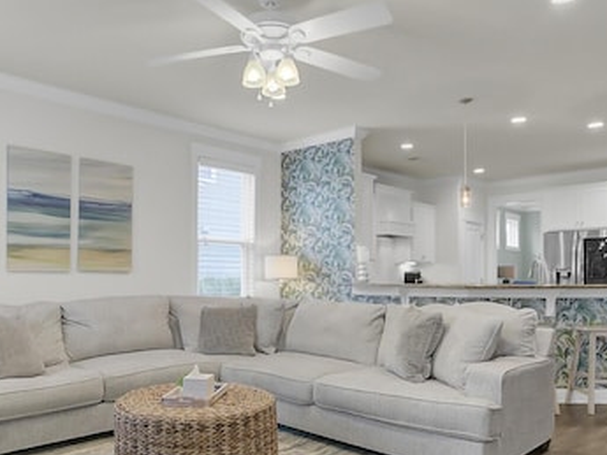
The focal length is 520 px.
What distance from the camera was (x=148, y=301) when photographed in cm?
450

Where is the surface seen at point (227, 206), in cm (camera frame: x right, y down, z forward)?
(-85, -22, 585)

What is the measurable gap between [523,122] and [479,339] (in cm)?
314

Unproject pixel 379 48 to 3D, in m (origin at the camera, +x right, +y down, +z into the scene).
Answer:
(0.51, -1.21, 3.68)

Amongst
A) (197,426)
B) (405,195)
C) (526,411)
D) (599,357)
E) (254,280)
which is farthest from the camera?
(405,195)

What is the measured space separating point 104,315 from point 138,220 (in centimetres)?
114

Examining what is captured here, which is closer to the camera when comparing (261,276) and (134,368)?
(134,368)

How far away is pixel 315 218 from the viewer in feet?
19.6

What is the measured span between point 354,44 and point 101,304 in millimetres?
2769

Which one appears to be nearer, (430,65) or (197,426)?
(197,426)

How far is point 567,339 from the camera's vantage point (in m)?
4.59

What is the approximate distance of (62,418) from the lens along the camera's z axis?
3230 mm

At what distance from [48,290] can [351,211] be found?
118 inches

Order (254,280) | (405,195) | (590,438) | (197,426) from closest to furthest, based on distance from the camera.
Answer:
(197,426) < (590,438) < (254,280) < (405,195)

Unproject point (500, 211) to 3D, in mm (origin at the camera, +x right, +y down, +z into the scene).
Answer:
(3442, -253, 9290)

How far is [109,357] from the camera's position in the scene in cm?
396

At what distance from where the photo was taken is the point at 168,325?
14.8ft

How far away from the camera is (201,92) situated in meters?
4.56

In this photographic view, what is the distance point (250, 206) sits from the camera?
603cm

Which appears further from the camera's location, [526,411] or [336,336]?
[336,336]

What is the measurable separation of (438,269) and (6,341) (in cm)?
477

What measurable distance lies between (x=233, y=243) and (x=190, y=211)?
67cm

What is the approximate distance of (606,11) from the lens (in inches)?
124
